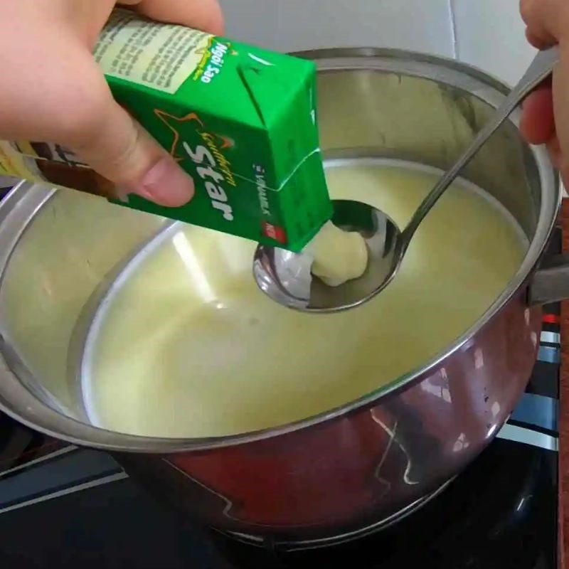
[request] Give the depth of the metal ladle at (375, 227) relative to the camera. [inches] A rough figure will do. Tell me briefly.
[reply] Somewhere near 24 inches.
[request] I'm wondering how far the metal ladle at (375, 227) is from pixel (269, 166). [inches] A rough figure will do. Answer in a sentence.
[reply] It comes to 6 inches.
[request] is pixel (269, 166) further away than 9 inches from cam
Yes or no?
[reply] Yes
